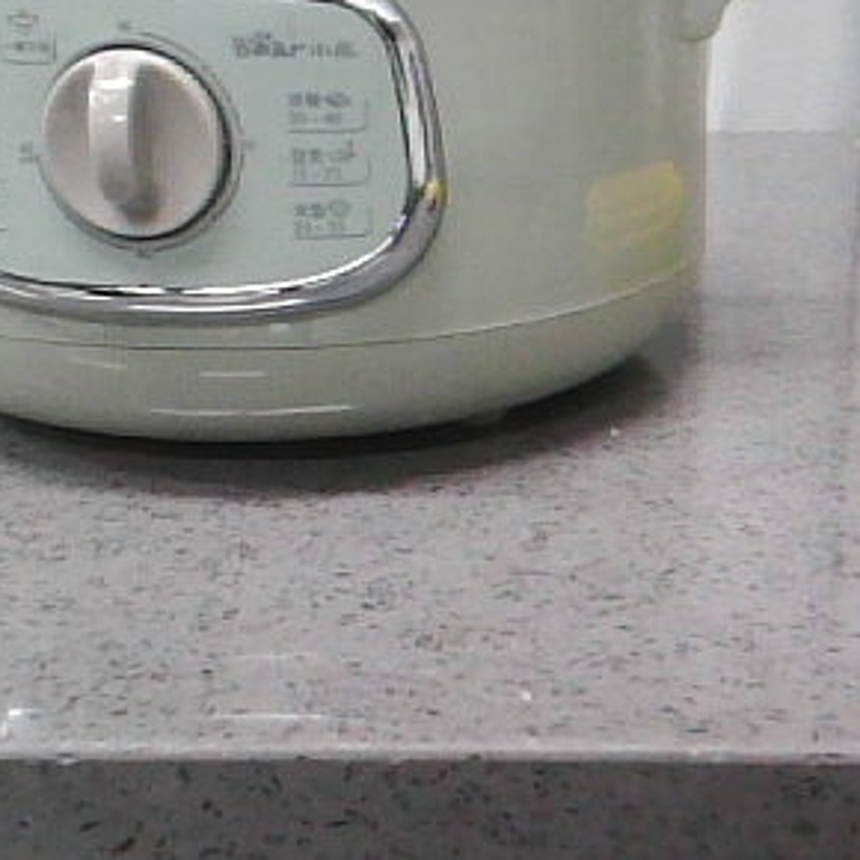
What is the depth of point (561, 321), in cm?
35.9
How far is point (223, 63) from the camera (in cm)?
30.5
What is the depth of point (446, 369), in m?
0.35
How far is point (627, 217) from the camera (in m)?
0.37
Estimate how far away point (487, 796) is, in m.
0.26
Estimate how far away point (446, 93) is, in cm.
32.5
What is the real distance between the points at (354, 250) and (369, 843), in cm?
13.2
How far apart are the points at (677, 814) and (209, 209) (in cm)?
16.2
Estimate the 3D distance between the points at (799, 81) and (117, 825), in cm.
67.7
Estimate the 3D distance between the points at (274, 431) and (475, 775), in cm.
12.6
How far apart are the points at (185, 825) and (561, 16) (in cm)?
19.9
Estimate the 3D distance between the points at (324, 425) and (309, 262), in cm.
4.4
